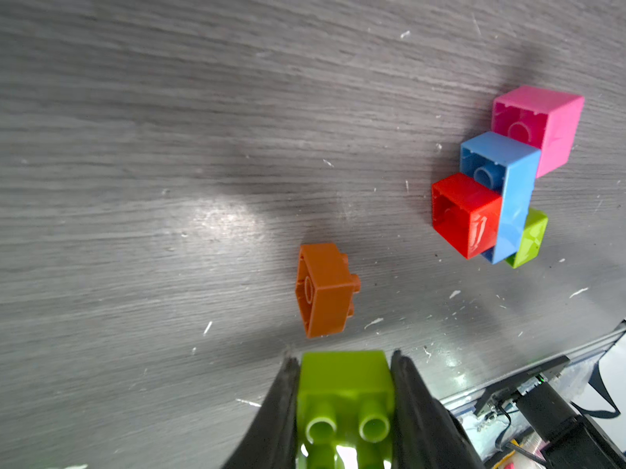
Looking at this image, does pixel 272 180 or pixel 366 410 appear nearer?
pixel 366 410

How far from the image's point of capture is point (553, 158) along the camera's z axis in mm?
113

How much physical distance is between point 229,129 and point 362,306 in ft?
0.43

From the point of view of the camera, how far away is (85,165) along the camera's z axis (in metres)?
0.10

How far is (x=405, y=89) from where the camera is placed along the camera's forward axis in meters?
0.11

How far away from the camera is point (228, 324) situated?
152mm

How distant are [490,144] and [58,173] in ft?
0.57

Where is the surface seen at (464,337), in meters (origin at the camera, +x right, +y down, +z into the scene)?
(0.154, 0.097, 0.253)

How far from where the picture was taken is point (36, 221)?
10.1cm

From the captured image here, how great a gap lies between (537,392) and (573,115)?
441 mm

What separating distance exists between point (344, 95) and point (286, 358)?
0.16 meters

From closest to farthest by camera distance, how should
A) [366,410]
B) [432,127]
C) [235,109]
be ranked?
[366,410]
[235,109]
[432,127]

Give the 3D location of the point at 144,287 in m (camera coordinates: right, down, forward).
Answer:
(-0.074, 0.022, 0.126)

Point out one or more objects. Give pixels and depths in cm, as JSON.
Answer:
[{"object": "orange brick", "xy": [326, 290], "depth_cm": 11.2}, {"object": "pink brick", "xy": [538, 126], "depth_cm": 10.6}, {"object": "lime green brick", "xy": [344, 391], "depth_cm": 7.9}, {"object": "grey table", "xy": [123, 204], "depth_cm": 10.5}]

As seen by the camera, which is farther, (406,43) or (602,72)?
(602,72)

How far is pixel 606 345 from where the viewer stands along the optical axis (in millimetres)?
501

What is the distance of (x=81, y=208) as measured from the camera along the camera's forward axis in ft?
0.34

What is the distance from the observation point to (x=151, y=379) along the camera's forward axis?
0.16 m
